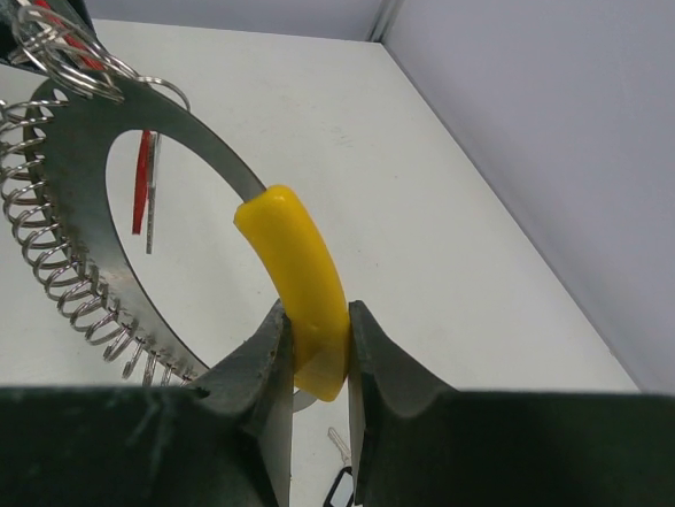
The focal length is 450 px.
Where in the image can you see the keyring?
(202, 151)

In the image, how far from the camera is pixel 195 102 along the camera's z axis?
60.5 cm

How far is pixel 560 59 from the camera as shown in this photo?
2.101 feet

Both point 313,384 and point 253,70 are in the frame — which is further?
point 253,70

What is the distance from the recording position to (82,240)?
0.429ft

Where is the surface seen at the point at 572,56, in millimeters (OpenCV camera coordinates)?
(327, -274, 627)

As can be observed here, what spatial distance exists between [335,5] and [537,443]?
0.959 m

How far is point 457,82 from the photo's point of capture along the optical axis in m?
0.799

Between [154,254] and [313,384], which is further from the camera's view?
[154,254]

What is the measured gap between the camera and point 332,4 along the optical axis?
850 millimetres

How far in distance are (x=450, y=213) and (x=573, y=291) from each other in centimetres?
21.7

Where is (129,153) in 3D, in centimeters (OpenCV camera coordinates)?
(-24.3, -11.6, 51.3)

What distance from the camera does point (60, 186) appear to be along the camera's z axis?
11.9 centimetres

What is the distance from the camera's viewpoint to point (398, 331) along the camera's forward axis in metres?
0.507

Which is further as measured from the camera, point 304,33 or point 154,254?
point 304,33

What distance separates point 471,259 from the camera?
2.045 feet

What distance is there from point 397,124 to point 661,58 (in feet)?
1.177

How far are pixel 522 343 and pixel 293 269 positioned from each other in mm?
535
